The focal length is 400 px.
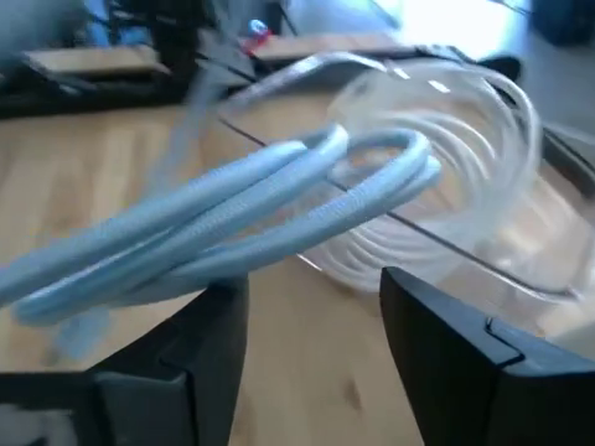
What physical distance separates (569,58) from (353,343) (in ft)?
10.526

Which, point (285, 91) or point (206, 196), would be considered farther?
point (285, 91)

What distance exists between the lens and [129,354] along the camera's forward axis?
0.062 metres

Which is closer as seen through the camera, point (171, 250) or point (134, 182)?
point (171, 250)

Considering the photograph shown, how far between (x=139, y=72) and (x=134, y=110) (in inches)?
2.31

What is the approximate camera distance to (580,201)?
0.380m

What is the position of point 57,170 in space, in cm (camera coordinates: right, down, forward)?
(-23.4, -5.1, 38.4)

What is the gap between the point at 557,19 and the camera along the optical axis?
2.696 metres

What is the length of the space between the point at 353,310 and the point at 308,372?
0.186 ft

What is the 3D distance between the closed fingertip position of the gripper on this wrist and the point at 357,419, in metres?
0.160

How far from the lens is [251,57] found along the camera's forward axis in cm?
50.7

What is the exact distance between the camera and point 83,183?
0.370 metres

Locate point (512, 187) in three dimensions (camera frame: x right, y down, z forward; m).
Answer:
(0.131, -0.022, 0.249)

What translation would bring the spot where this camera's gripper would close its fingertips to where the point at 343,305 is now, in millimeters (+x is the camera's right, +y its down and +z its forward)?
(26, 40, 180)

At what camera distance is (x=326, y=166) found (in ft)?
0.297

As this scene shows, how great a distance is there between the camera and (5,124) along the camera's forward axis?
43.8 cm

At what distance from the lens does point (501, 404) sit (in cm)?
6.3

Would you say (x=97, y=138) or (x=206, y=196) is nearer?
(x=206, y=196)

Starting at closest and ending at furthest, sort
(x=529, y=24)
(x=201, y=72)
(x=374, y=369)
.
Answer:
(x=374, y=369) → (x=201, y=72) → (x=529, y=24)

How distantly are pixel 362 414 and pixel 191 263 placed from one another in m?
0.191

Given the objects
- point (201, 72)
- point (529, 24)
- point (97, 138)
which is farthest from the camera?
point (529, 24)

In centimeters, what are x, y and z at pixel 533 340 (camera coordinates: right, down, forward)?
(4.1, 2.0, 7.1)

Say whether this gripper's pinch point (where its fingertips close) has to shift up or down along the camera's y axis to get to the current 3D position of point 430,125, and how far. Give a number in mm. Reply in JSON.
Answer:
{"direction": "up", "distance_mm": 90}

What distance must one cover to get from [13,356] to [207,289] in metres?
0.235

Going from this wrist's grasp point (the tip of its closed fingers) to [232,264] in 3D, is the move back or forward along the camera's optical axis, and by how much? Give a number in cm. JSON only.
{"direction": "back", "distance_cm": 2.2}

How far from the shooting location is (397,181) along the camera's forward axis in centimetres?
9.6

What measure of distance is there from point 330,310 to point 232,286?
20.3cm
